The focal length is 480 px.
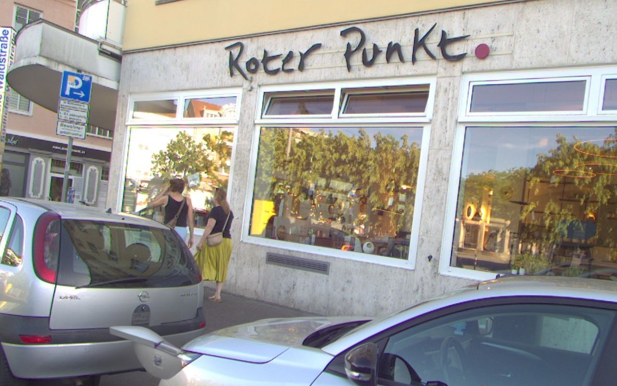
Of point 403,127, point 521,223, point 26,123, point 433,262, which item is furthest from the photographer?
point 26,123

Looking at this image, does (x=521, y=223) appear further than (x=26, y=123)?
No

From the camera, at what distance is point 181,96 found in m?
9.74

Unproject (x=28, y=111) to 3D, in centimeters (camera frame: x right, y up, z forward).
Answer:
(-1370, 378, 2559)

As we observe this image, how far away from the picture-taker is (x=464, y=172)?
6.52 meters

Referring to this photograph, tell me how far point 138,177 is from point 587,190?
13265mm

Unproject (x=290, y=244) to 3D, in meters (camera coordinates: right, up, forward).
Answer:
(-0.27, -0.80, 7.78)

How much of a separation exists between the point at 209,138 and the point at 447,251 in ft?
36.3

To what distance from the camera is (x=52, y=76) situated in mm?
10584

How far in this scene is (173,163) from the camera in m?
11.7

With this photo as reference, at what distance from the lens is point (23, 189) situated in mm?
25617

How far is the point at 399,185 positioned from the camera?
13.0 meters

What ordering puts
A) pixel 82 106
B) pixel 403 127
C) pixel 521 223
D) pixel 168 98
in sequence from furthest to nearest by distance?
pixel 521 223
pixel 168 98
pixel 82 106
pixel 403 127

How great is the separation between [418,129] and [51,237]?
489 cm

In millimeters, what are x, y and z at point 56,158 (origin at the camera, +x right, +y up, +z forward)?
(-12780, 1590, 26208)

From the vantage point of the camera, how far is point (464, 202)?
6.52m

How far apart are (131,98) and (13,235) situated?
752cm

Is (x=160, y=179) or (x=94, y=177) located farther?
(x=94, y=177)

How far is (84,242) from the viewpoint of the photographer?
3617mm

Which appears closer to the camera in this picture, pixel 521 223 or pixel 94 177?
pixel 521 223

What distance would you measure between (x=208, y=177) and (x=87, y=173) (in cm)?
1386

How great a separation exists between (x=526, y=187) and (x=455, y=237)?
572 centimetres

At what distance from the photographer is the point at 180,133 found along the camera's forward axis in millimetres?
11772
